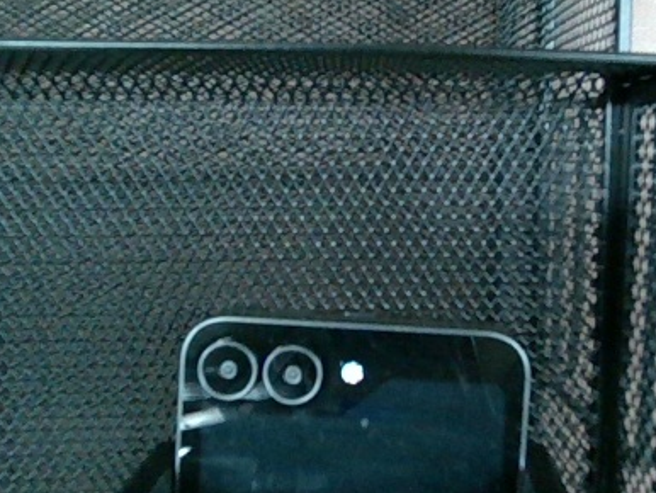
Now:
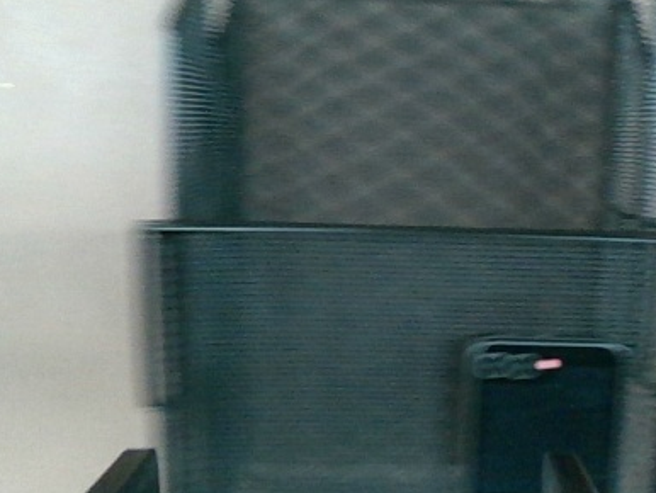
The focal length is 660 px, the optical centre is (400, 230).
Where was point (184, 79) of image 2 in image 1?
out of view
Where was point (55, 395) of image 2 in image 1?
out of view
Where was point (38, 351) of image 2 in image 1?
out of view
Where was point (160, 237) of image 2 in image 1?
out of view
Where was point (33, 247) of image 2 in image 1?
out of view
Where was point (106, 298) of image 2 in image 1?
out of view
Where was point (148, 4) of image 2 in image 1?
out of view
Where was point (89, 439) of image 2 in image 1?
out of view
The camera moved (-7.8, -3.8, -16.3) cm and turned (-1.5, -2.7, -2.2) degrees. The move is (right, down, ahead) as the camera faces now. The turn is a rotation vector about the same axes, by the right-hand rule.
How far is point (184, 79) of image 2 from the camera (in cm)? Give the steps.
Match in image 1: out of view, so can't triangulate
Estimated depth ≈ 30.4 cm
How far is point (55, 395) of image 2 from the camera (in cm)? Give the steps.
Match in image 1: out of view, so can't triangulate
Estimated depth ≈ 44.2 cm
